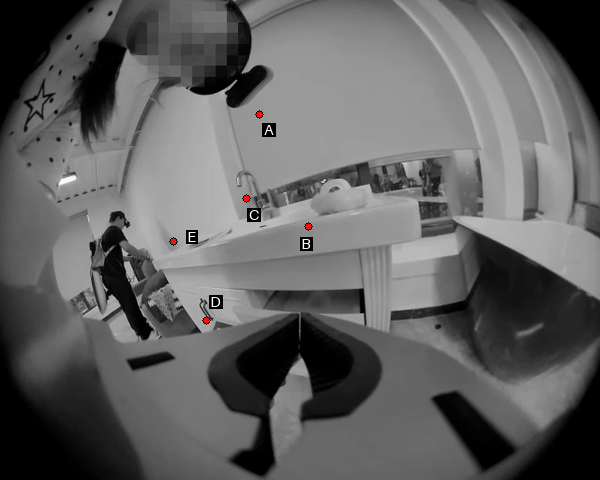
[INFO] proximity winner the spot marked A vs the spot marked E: the spot marked A
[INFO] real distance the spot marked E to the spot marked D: 135cm
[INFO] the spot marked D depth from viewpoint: 57cm
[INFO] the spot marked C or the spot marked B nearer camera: the spot marked B
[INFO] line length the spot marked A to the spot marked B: 104cm
